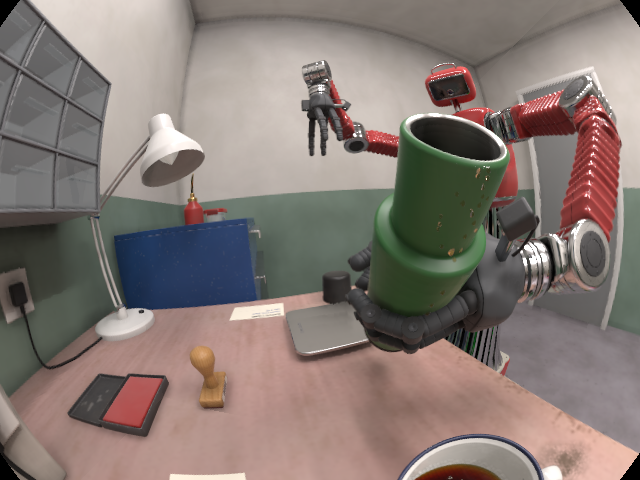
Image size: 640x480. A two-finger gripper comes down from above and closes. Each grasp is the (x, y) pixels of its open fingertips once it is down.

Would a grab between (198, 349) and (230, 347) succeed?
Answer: No

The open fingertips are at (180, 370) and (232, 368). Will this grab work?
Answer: Yes

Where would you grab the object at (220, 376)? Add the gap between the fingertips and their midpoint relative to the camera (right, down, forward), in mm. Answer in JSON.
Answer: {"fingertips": [[187, 368], [226, 366]], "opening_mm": 52, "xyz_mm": [-138, 155, 229]}

